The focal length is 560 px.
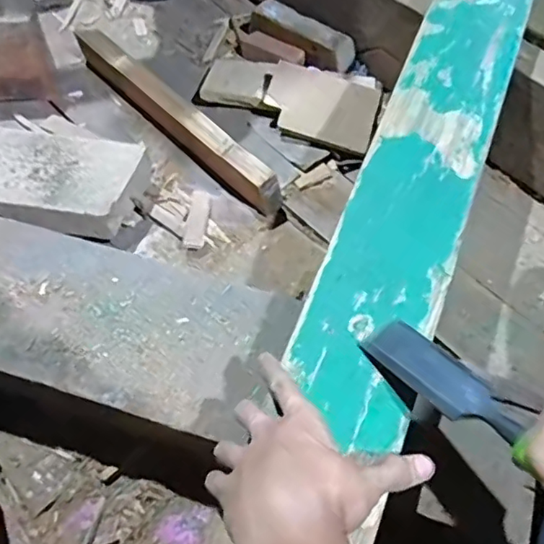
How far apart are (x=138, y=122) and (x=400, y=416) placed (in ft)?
1.801

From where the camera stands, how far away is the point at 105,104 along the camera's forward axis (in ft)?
2.570

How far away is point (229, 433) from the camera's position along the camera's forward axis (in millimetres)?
445

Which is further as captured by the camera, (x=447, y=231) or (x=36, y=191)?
(x=36, y=191)

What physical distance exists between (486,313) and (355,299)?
23.4 cm

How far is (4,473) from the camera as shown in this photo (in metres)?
0.509

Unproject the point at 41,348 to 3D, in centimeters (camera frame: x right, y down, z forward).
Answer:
(-19.7, 6.6, 48.2)

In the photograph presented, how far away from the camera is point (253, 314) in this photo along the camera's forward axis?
50.5 cm

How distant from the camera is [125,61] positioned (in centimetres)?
75.1

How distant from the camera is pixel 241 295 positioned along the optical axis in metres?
0.516

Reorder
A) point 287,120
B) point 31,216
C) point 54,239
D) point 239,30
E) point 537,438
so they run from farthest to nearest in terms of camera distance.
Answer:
point 239,30
point 287,120
point 31,216
point 54,239
point 537,438

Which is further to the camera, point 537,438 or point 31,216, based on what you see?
point 31,216

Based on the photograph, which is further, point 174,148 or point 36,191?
point 174,148

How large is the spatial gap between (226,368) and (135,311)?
10.0 centimetres

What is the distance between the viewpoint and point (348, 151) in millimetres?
723

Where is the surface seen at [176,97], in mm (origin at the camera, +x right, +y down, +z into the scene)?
(-120, -219, 707)

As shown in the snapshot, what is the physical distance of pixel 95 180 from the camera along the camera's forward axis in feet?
2.045

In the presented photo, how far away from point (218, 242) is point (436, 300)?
0.293 m

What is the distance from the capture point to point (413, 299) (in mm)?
436

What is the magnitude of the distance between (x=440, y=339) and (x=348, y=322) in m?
0.203

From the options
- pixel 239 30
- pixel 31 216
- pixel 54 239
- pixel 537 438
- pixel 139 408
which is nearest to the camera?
pixel 537 438

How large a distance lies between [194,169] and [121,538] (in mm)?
428

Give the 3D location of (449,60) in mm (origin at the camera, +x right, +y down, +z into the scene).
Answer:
(175, -208, 557)
